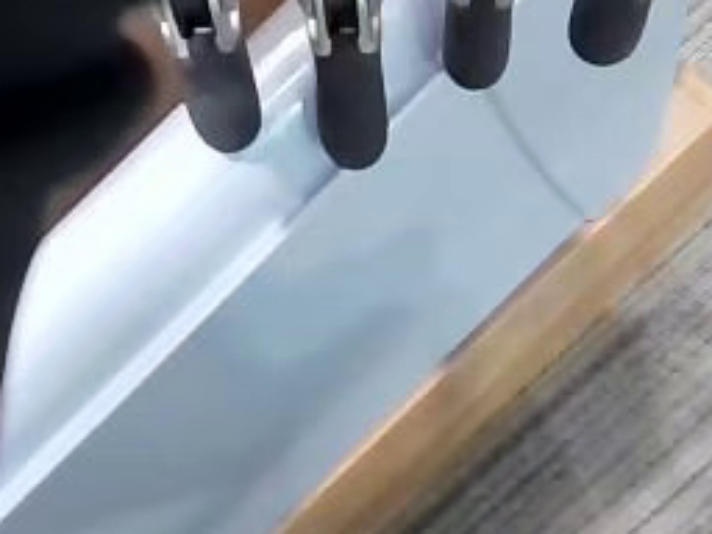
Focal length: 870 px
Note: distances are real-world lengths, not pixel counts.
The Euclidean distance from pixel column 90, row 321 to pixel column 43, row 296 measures 13 millimetres.
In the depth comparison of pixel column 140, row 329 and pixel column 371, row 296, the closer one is pixel column 140, row 329.
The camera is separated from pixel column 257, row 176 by 210 millimetres.
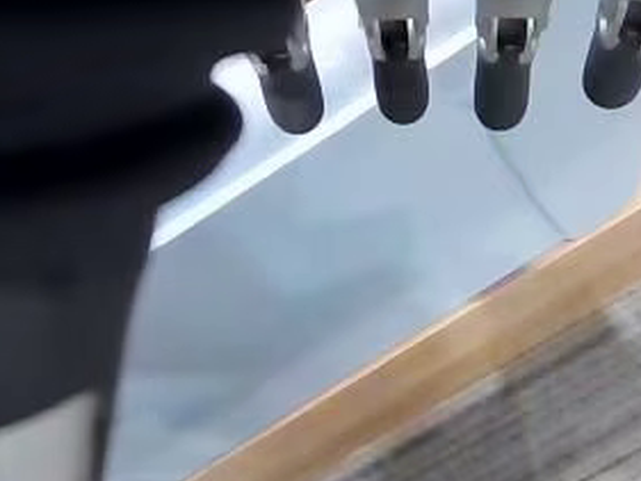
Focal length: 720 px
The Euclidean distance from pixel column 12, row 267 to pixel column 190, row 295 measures 247 millimetres.
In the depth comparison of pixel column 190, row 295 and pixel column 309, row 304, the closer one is pixel column 190, row 295.
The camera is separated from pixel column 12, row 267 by 67 millimetres.
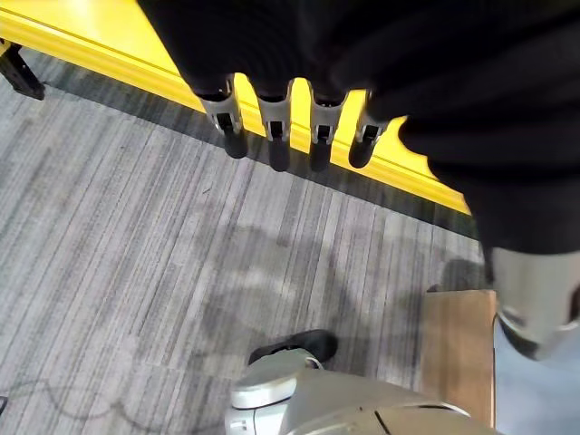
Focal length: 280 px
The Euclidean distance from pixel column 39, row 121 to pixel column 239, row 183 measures 411 millimetres.
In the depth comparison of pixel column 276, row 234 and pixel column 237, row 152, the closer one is pixel column 237, row 152.
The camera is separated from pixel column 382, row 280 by 671 millimetres.
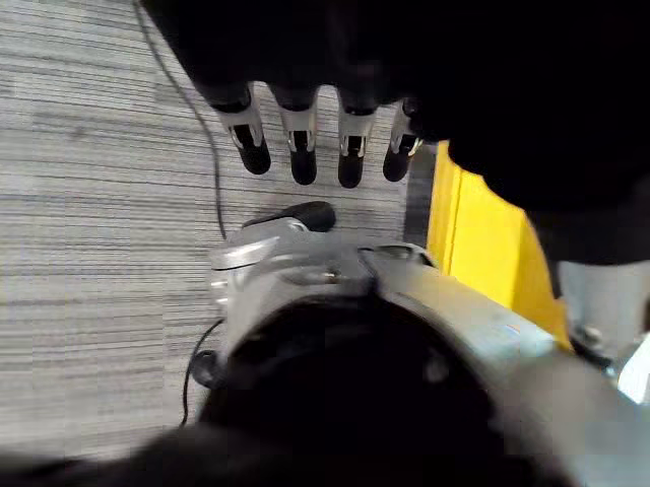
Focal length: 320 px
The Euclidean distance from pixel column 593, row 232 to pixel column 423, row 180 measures 630 millimetres.
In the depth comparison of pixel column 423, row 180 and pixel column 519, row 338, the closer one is pixel column 519, row 338.
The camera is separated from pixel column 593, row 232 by 89 millimetres.
